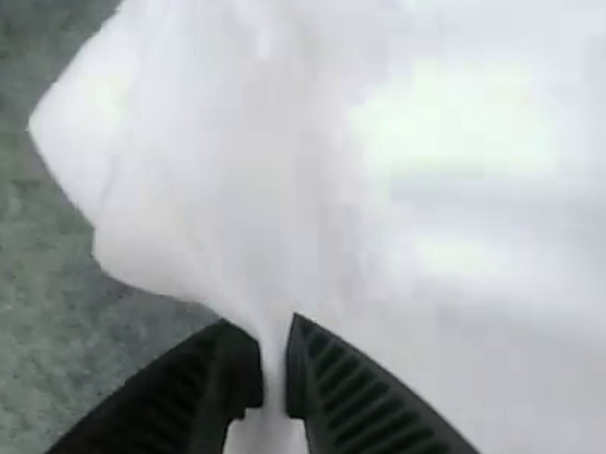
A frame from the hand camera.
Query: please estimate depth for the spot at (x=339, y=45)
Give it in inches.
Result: 5.2 inches
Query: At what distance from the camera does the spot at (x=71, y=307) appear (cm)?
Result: 16.5 centimeters
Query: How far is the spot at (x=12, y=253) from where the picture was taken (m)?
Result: 0.159 meters
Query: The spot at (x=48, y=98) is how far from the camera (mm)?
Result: 141 millimeters
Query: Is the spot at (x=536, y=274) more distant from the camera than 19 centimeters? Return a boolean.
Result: False
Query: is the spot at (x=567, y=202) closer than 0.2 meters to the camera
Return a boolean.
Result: True
